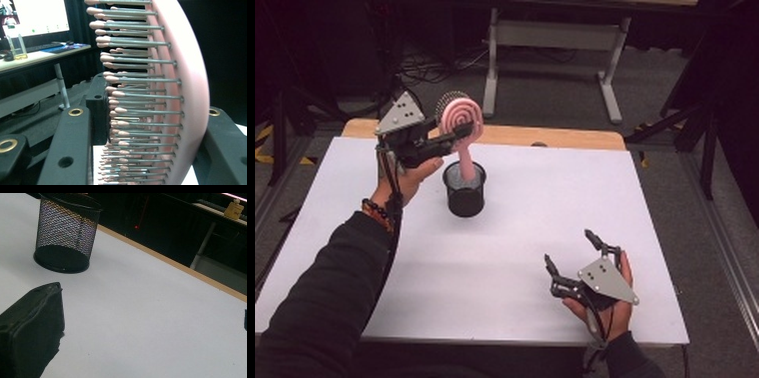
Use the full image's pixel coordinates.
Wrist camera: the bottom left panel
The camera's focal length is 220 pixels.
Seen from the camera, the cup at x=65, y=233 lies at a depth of 285 millimetres.
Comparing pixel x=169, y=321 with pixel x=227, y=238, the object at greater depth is pixel x=227, y=238.
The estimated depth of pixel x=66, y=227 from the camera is 281 millimetres.
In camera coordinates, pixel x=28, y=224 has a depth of 433 millimetres.
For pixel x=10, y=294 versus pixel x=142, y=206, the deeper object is pixel x=142, y=206.
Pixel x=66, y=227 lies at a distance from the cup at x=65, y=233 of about 8 millimetres.
